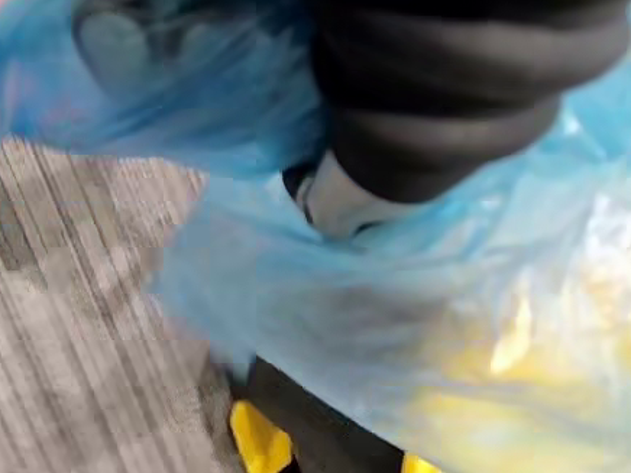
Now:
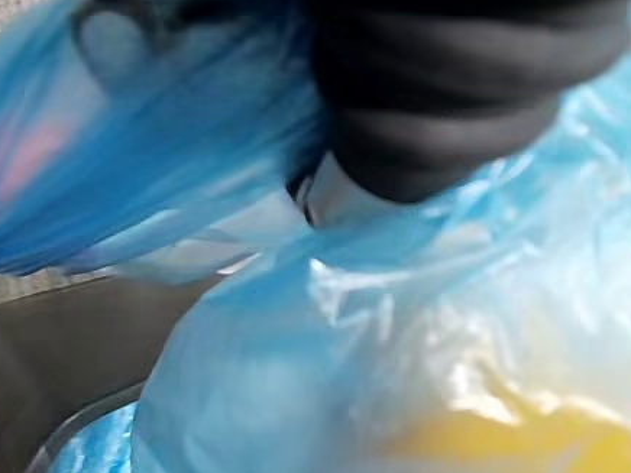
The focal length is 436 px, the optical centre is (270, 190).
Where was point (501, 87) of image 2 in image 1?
on the gripper
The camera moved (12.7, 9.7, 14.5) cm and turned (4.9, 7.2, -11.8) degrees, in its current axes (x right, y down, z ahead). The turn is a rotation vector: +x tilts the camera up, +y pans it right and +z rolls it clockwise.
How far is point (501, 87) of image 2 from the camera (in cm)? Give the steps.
In image 1: it moves with the camera, so can't triangulate
Estimated depth ≈ 4.9 cm
